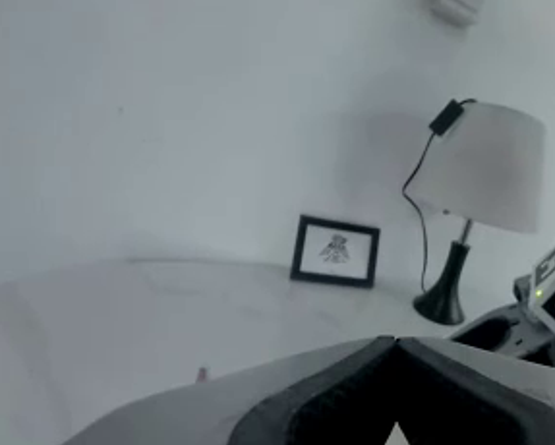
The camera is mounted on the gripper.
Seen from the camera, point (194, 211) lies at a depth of fifty-three centimetres.
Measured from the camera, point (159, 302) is forty centimetres away.
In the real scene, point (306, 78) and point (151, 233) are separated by thirty-eight centimetres, point to point.
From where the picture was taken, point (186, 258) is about fifty-five centimetres away.
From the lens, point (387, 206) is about fifty-two centimetres away.
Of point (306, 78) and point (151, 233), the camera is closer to point (306, 78).
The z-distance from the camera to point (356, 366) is nine centimetres.
